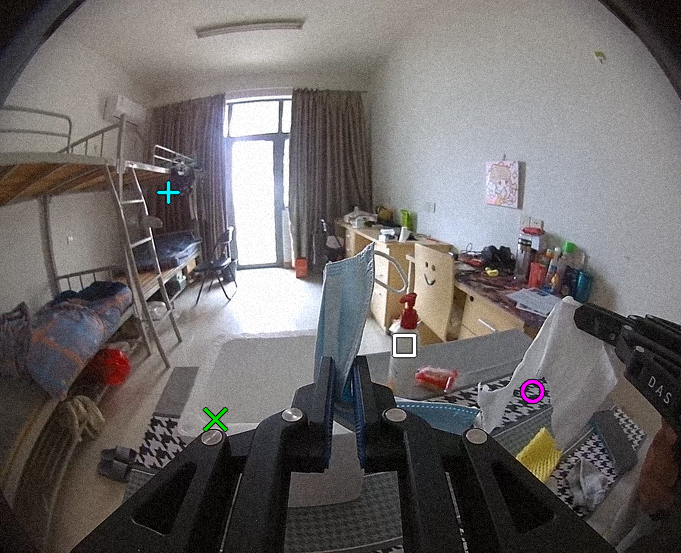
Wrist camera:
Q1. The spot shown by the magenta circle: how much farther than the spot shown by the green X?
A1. 17.4 cm.

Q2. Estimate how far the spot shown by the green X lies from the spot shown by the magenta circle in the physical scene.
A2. 53.8 cm.

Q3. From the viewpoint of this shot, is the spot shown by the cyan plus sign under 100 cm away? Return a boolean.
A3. False

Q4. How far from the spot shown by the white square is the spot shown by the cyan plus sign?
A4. 378.0 cm.

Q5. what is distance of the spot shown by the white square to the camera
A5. 36.7 cm.

